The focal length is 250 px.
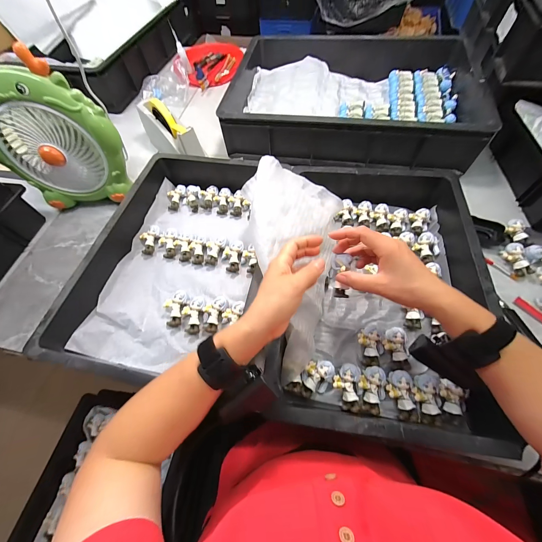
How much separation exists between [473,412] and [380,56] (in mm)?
847

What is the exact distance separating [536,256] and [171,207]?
2.349 feet

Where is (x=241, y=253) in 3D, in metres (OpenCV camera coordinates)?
(-0.057, -0.034, 0.476)

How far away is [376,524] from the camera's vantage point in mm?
192

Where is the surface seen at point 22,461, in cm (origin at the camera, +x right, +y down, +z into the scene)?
(-145.2, 111.2, 143.2)

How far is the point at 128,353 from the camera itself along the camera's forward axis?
1.347 feet

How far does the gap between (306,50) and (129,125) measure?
1.883 feet

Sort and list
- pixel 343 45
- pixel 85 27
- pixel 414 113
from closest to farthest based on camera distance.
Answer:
pixel 414 113
pixel 343 45
pixel 85 27

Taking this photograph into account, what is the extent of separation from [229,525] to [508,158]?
2.508 feet

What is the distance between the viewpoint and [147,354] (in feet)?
1.36

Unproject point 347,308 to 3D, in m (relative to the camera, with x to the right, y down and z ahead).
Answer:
(0.137, 0.067, 0.437)

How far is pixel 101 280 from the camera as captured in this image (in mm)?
437

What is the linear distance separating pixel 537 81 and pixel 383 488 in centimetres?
74.9

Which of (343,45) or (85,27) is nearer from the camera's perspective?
(343,45)

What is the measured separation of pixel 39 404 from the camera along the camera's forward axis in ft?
5.06

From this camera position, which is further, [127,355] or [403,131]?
[403,131]

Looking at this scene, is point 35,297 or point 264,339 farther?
point 35,297

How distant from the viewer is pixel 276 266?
0.893ft

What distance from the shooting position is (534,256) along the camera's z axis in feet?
1.43

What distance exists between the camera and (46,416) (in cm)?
155.5

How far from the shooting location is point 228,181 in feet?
1.78

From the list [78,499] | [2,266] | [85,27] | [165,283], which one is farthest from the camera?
[85,27]

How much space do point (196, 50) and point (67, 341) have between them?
1000 mm
